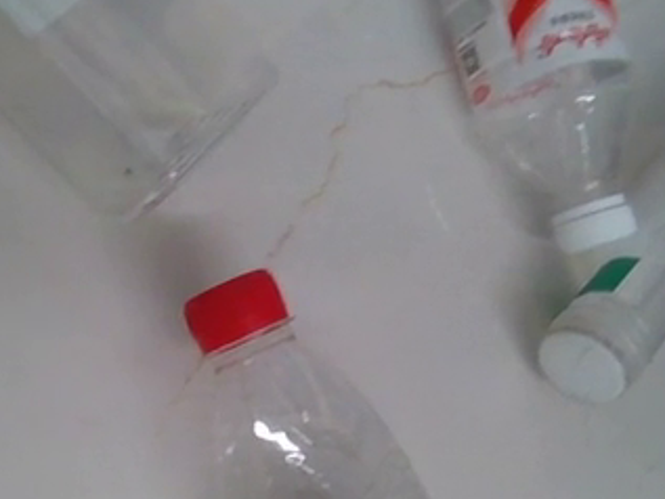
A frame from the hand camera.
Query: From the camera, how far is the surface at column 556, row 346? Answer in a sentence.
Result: Along the camera's viewing axis, the surface at column 556, row 346 is 35.6 centimeters out.
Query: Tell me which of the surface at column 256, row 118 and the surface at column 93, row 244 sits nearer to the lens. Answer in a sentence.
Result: The nearer to the camera, of the surface at column 256, row 118 and the surface at column 93, row 244, is the surface at column 93, row 244.
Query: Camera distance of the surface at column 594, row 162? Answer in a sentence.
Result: The camera sees the surface at column 594, row 162 at a depth of 37.2 centimeters.
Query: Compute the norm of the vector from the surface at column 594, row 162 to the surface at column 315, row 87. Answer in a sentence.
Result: Between the surface at column 594, row 162 and the surface at column 315, row 87, the distance is 12.3 centimeters.
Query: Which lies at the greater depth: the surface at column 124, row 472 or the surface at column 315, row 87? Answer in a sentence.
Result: Of the pair the surface at column 124, row 472 and the surface at column 315, row 87, the one farther out is the surface at column 315, row 87.
